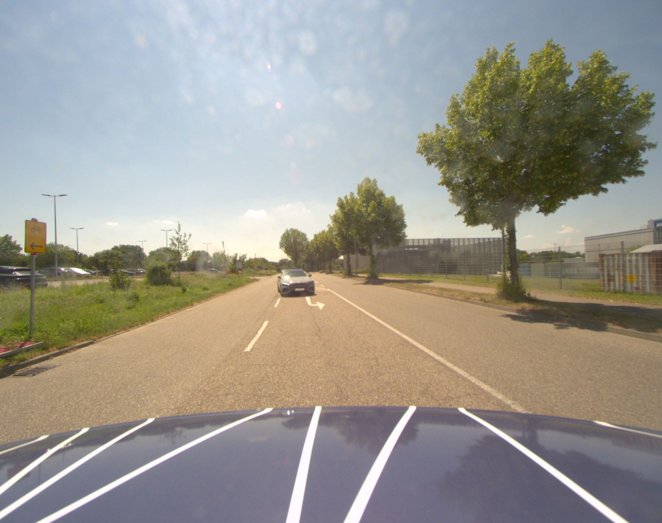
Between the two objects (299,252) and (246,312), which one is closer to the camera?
(246,312)

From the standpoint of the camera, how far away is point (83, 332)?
6338mm

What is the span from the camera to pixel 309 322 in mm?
8401

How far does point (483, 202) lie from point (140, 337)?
446 inches

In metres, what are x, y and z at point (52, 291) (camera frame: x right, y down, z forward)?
(-12.63, 1.37, 12.00)

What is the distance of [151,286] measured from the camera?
17.7 m

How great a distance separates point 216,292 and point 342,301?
9.58m

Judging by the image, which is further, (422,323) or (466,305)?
(466,305)

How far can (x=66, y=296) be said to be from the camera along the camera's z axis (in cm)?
1142

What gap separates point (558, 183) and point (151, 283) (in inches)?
825

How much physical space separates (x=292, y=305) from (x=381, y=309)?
4115mm

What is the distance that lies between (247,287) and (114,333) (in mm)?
17537

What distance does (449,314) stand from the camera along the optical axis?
28.8ft

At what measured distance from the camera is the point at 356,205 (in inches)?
969

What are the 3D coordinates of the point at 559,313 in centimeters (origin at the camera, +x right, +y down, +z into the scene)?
(598, 138, 758)

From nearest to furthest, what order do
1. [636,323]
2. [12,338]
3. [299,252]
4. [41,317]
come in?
1. [12,338]
2. [636,323]
3. [41,317]
4. [299,252]

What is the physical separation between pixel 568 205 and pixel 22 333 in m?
15.0

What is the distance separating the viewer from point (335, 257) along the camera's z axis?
52.7m

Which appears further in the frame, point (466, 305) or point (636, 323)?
point (466, 305)

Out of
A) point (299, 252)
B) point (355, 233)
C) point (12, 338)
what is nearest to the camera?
point (12, 338)

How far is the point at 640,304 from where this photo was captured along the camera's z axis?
31.1 ft

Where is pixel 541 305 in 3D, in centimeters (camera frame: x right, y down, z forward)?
(645, 135, 888)

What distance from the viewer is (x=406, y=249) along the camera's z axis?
64.4 m
